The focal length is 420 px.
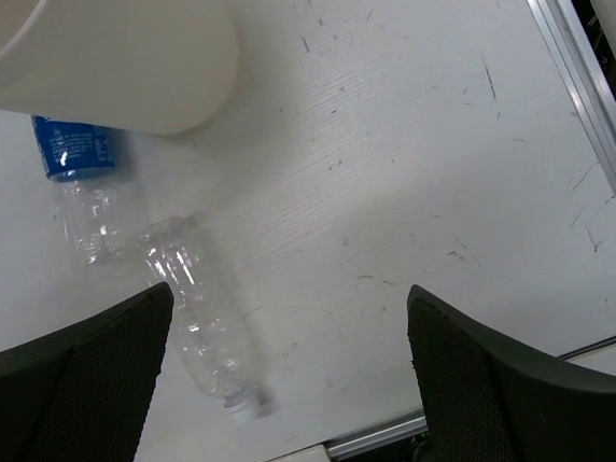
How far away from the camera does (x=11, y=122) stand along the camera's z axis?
18.43 inches

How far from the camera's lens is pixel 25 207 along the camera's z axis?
47.4 cm

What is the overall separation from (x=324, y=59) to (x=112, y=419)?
374 mm

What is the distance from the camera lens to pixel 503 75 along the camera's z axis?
14.97 inches

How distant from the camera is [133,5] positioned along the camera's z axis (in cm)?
23.2

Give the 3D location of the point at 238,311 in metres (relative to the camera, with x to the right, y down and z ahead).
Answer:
(-0.073, 0.085, 0.439)

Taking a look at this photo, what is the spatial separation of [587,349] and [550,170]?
17.0cm

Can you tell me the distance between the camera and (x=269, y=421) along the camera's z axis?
1.456 ft

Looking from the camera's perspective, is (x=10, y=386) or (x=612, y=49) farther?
(x=612, y=49)

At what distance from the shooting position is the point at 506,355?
84 millimetres

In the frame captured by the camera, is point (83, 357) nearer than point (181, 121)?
Yes

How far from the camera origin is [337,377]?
428mm

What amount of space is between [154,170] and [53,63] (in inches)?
9.23

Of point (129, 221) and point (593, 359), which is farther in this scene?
point (129, 221)

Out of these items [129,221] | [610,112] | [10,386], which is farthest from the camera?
[129,221]

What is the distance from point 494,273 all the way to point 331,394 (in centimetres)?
20.3

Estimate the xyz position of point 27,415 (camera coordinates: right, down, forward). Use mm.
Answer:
(-50, 33, 72)

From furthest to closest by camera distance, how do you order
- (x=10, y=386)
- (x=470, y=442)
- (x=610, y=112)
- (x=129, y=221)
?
(x=129, y=221), (x=610, y=112), (x=470, y=442), (x=10, y=386)

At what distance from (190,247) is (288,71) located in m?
0.20

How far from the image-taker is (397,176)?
40.3cm

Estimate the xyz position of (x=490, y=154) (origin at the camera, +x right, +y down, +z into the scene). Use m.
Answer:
(0.167, -0.070, 0.388)

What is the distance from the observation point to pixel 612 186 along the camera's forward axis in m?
0.37

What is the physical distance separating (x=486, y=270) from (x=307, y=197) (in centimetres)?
18.4
